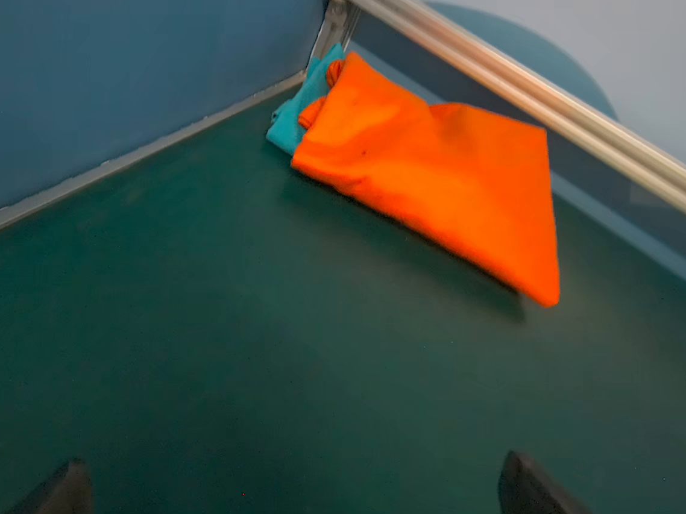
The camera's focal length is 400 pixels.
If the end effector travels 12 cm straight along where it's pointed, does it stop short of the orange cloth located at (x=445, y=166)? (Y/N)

Y

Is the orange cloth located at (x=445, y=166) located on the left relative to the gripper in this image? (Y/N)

N

